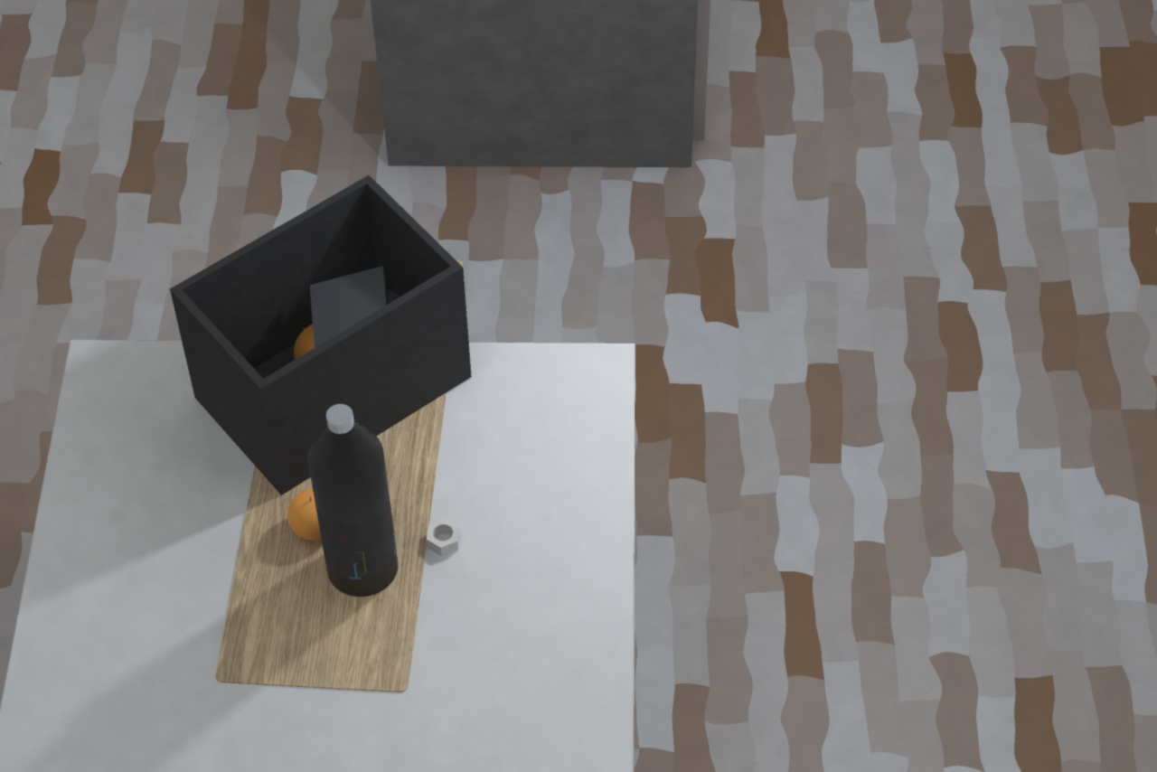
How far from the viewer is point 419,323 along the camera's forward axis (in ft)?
9.591

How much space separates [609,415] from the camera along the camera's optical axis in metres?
3.043

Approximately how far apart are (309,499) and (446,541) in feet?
0.574

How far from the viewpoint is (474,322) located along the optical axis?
4.076 metres

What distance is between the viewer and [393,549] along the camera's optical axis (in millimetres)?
2852

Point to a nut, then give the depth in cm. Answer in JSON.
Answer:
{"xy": [441, 529], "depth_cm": 292.6}

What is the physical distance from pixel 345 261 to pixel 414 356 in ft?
0.628

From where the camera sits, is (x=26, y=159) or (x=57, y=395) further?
(x=26, y=159)

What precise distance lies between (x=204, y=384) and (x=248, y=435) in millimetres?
98

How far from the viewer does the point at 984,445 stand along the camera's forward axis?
3904mm

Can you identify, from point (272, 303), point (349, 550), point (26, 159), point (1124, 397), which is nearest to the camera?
point (349, 550)

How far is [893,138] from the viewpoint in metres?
4.331

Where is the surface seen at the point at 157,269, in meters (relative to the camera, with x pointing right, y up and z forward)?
(-0.742, 0.205, 4.157)

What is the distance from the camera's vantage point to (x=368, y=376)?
292.5 cm

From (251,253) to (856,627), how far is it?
125.5cm

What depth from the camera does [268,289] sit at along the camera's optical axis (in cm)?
300.3

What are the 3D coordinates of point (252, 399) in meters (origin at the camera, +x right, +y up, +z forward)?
(-0.393, -0.016, 2.846)

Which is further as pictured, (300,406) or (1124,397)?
(1124,397)
